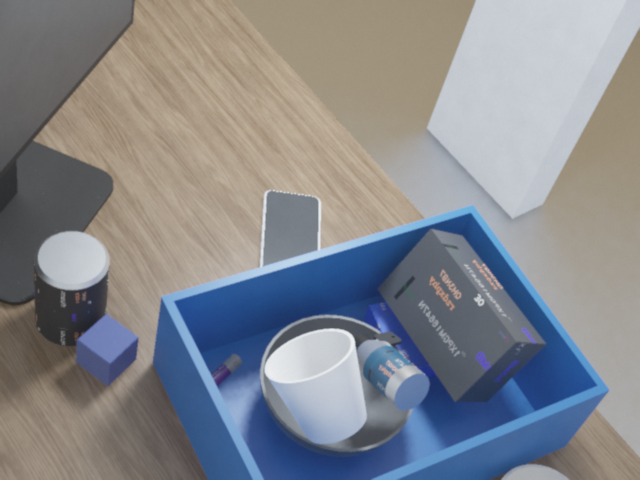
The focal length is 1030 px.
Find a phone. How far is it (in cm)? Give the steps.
Position in the image: (289, 226)
Edge pixels: (262, 228), (319, 231)
Size in pixels = sqrt((319 - 262)**2 + (231 - 228)**2) = 57 px
True size ~ 7.0 cm
Distance from the camera = focal length * true size / size in pixels = 1030 * 7.0 / 57 = 126.5 cm
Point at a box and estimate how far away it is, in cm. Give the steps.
Position in the image: (460, 317)
Edge pixels: (408, 254), (507, 381)
Size in pixels = sqrt((507 - 408)**2 + (381 - 254)**2) = 161 px
True size ~ 17.2 cm
Distance from the camera = focal length * true size / size in pixels = 1030 * 17.2 / 161 = 110.0 cm
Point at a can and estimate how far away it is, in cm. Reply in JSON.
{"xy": [70, 286], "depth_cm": 101.4}
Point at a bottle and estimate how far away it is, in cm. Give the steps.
Position in the image: (390, 372)
Edge pixels: (373, 385), (401, 354)
Size in pixels = sqrt((401 - 373)**2 + (385 - 354)**2) = 42 px
True size ~ 4.2 cm
Distance from the camera = focal length * true size / size in pixels = 1030 * 4.2 / 42 = 103.0 cm
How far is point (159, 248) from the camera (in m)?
1.201
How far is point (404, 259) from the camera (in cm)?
113.8
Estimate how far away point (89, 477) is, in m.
1.008
